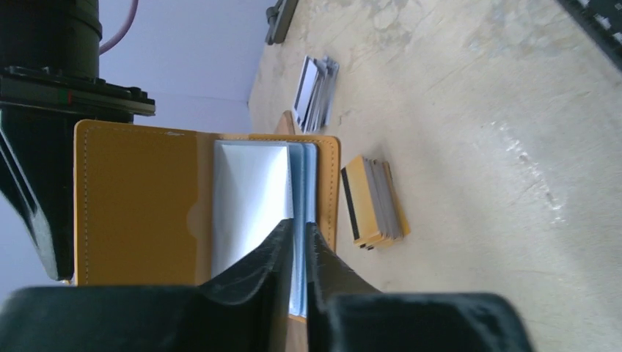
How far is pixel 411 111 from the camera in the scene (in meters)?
0.311

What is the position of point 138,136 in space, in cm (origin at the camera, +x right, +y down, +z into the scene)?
(-8.7, -2.1, 15.4)

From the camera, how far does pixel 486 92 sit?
0.235m

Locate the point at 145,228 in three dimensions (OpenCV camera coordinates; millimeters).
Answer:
(-86, 25, 158)

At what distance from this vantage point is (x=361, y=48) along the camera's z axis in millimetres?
393

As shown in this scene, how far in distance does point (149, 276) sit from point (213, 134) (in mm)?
82

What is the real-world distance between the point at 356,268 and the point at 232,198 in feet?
0.892

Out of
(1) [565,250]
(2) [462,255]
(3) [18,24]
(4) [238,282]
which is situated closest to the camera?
(4) [238,282]

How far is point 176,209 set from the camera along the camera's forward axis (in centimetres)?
16.6

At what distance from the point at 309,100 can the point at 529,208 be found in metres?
0.326

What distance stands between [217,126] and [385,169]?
0.714 meters

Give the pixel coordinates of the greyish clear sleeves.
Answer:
(252, 198)

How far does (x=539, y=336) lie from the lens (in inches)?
7.92

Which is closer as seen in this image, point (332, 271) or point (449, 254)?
point (332, 271)

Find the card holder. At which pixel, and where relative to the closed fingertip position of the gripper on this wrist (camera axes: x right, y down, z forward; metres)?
[140, 205], offset (-0.080, -0.011, 0.008)

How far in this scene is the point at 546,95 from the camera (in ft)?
0.648

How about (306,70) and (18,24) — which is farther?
(306,70)

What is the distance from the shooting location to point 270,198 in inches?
6.27

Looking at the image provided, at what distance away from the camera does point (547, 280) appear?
197 millimetres
